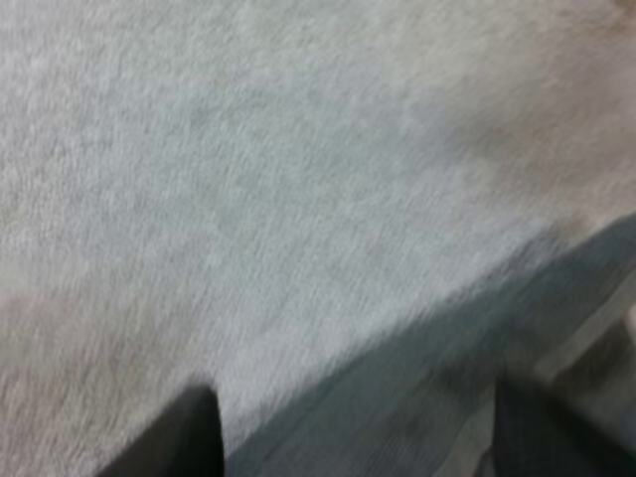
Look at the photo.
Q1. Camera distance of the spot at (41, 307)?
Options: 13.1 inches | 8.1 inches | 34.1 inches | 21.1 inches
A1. 8.1 inches

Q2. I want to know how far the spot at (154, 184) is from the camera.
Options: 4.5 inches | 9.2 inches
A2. 9.2 inches

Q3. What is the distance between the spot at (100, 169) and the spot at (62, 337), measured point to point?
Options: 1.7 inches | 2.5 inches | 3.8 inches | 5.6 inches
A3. 2.5 inches

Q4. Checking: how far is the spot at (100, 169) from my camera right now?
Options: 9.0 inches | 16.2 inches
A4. 9.0 inches

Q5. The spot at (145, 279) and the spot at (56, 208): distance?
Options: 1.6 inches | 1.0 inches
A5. 1.6 inches

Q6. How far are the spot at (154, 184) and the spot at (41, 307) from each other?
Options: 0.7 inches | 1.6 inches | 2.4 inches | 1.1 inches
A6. 2.4 inches

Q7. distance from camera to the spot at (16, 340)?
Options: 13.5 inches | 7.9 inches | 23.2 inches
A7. 7.9 inches

